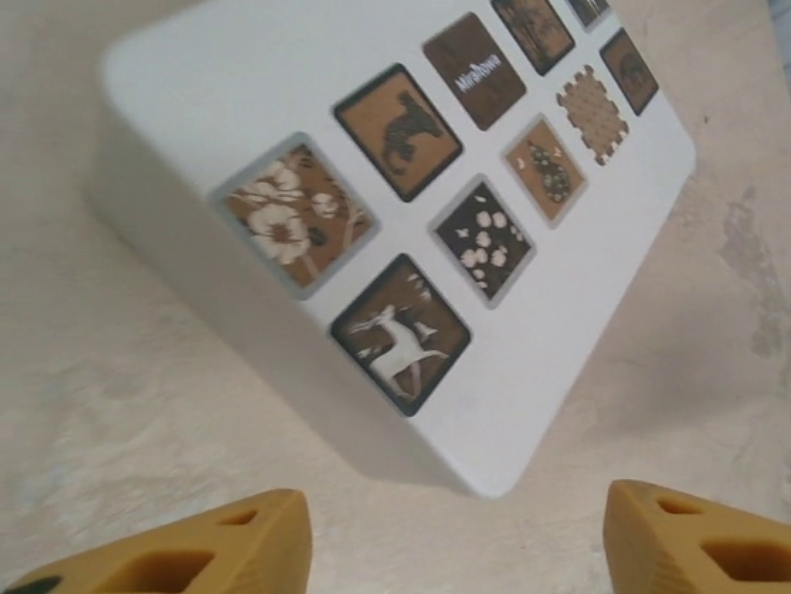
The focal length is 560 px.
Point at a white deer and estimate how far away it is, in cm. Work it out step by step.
Position in the image: (407, 352)
Edge pixels: (372, 374), (411, 330)
Apparent span = √((411 - 372)² + (374 - 330)²) = 59 px
Physical span ≈ 1.9 cm
Depth = focal length × physical span / apparent span = 560 × 1.9 / 59 = 18.0 cm
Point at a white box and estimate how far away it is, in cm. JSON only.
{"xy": [213, 91], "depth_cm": 15.2}
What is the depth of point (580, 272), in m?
0.232
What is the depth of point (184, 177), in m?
0.144
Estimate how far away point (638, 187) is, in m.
0.269
